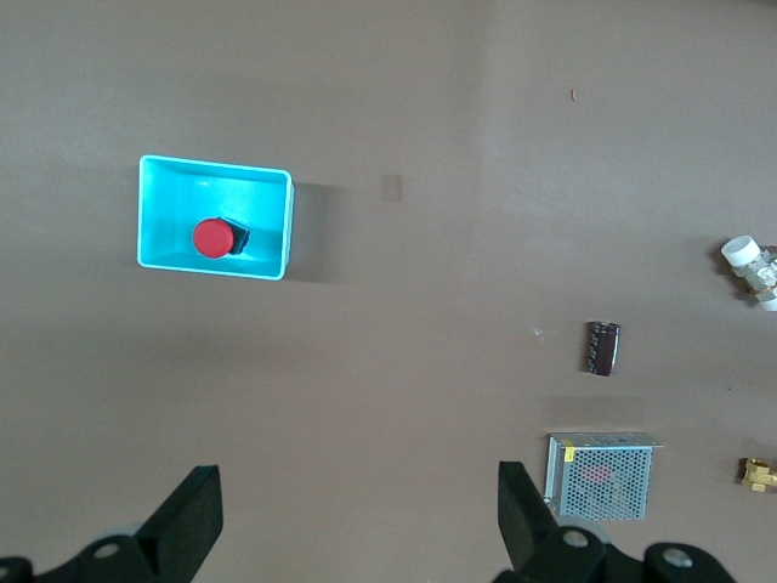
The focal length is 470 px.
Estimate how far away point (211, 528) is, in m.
0.143
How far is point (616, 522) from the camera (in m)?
0.621
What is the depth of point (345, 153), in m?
0.526
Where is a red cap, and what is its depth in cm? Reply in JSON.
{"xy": [214, 239], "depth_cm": 45.3}
